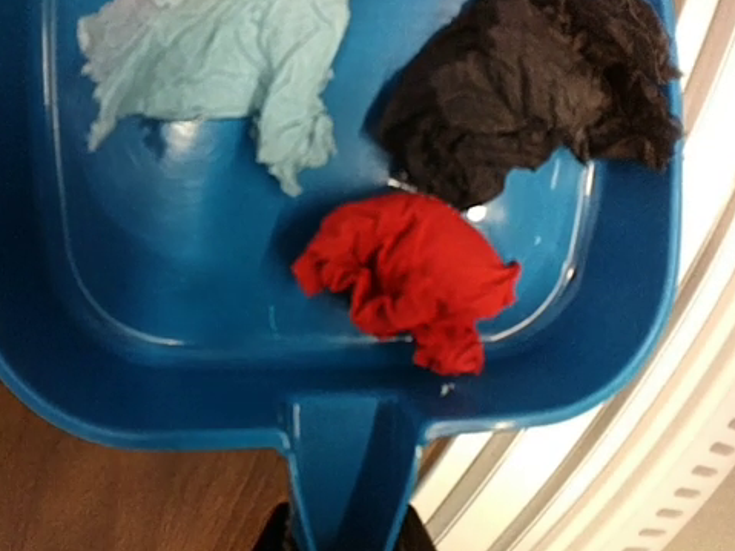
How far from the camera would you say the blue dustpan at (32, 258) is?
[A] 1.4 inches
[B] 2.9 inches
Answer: [B]
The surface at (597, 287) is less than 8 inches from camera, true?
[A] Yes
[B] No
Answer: [A]
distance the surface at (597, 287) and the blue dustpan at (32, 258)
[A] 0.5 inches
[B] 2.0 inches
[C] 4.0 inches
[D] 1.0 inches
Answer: [C]
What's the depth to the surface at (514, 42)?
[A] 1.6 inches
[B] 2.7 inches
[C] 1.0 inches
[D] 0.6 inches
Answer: [B]
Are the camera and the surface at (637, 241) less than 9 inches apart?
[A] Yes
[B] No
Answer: [A]
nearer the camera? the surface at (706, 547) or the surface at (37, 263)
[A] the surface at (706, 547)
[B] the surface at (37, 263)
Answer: [B]
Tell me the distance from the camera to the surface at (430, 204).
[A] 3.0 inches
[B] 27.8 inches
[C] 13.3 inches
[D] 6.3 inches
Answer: [A]
